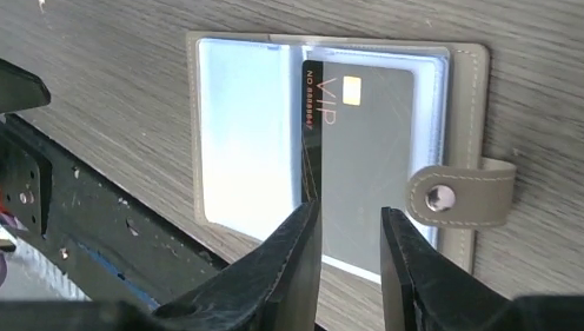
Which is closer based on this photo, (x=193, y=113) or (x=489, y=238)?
(x=489, y=238)

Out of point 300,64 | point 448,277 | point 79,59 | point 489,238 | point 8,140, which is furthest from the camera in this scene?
point 8,140

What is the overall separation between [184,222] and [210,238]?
0.02 meters

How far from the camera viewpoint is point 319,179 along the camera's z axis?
0.22m

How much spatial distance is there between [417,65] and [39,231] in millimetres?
357

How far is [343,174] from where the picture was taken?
0.21 metres

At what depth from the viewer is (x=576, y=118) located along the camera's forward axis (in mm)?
158

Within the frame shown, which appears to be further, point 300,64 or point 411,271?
point 300,64

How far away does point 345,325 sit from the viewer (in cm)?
24.8

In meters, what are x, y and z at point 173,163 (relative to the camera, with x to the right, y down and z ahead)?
(-0.068, -0.002, 0.308)

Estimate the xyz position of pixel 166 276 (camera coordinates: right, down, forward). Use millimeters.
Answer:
(-79, 71, 340)

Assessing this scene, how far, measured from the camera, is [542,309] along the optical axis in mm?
33

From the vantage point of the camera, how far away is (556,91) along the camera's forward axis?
160 millimetres

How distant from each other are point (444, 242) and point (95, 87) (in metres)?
0.25

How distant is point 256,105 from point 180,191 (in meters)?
0.09

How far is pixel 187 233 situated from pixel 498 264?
0.19 m

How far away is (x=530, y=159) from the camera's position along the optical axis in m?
0.17

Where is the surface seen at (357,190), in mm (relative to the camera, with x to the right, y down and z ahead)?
(28, 10, 211)

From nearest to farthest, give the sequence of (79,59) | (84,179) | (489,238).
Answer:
1. (489,238)
2. (79,59)
3. (84,179)

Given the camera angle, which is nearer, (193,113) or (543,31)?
(543,31)

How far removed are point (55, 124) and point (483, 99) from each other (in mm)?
320

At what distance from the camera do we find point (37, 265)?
46.1 centimetres

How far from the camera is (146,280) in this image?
356 mm
